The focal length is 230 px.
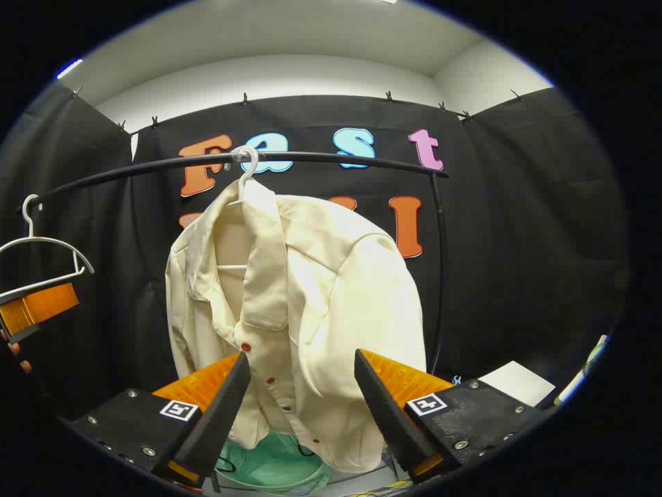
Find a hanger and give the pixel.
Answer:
(245, 172)

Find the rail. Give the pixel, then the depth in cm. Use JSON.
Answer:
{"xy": [336, 159], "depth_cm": 34.9}

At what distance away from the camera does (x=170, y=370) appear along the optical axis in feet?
2.37

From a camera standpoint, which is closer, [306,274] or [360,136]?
[306,274]

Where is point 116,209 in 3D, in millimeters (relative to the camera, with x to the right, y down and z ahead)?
(-1027, -234, 671)

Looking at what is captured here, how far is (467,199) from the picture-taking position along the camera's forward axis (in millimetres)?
979

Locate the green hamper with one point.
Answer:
(274, 466)

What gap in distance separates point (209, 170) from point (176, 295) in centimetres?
85.4

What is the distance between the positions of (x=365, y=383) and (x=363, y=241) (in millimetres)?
140

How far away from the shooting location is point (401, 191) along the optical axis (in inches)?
37.32

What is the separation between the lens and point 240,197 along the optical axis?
278 mm

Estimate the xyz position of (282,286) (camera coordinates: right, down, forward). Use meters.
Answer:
(-0.056, 0.050, 0.247)

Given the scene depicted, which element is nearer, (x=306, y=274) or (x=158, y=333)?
(x=306, y=274)

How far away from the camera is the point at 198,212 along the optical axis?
877mm

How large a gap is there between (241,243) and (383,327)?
0.24 meters

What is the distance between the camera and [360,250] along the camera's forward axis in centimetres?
20.6

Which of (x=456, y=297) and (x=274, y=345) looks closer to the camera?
(x=274, y=345)

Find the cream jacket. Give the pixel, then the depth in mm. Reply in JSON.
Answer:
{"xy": [294, 297], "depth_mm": 229}

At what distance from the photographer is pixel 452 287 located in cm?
97.7

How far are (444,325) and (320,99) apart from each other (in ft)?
4.96

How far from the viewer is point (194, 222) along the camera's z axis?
0.30 m
